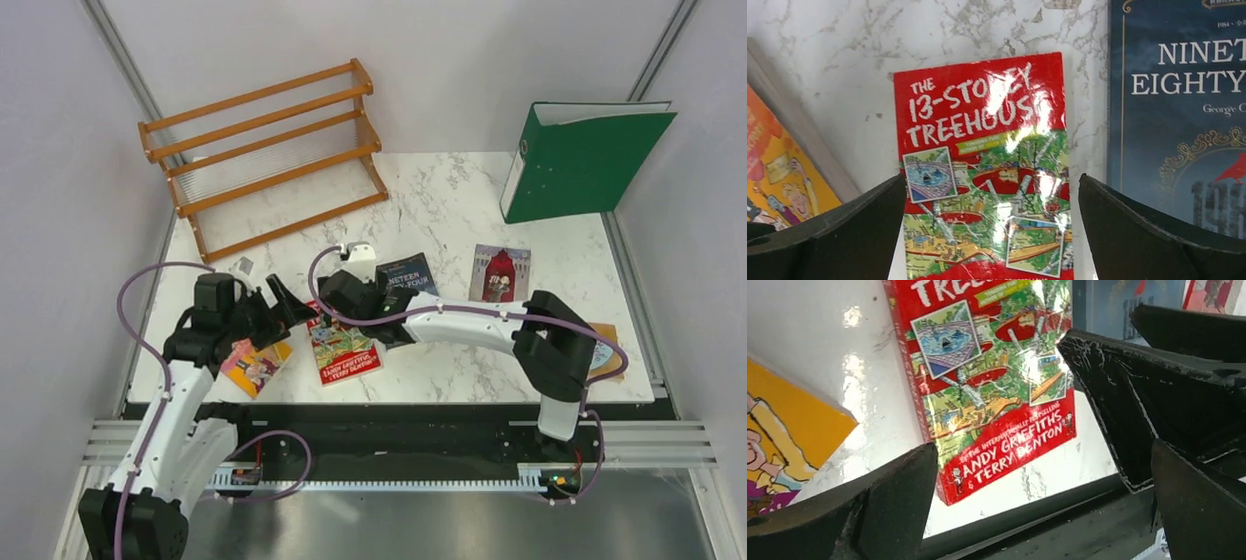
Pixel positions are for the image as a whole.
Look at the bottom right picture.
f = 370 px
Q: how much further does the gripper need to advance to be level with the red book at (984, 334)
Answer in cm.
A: 11.0 centimeters
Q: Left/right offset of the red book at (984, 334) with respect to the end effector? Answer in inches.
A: 1.5 inches to the left
